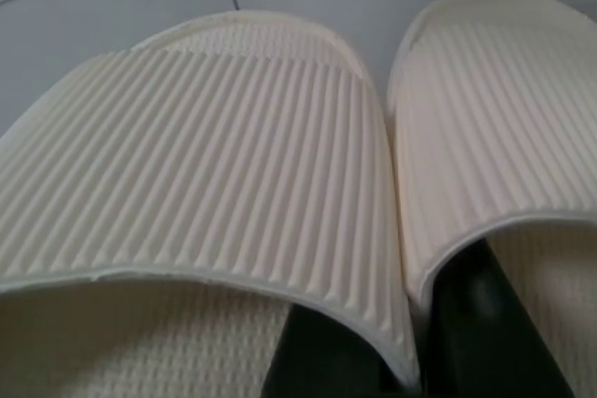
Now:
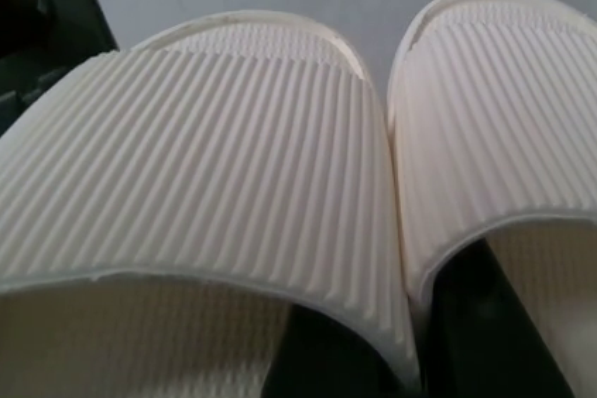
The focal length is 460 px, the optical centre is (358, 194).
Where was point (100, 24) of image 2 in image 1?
out of view
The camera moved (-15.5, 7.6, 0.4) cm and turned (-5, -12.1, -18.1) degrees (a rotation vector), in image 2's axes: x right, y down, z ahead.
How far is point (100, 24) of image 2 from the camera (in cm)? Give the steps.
Same point in image 1: out of view, so can't triangulate
Depth by eye ~ 31.3 cm
